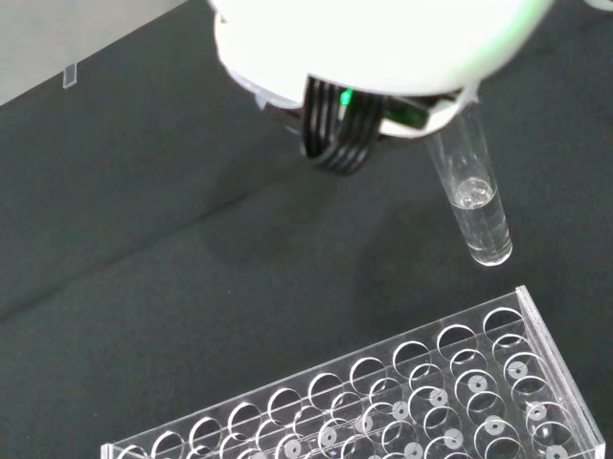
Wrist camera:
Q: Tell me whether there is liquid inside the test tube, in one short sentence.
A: Yes, the test tube has some clear liquid in it.
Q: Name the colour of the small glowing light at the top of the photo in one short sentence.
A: The small glowing light is green.
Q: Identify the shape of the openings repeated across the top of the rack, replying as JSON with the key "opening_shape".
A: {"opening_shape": "circular"}
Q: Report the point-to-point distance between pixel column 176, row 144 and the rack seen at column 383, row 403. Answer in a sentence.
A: I get 32.9 centimeters.
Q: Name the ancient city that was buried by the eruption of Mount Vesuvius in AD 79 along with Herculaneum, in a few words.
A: Pompeii
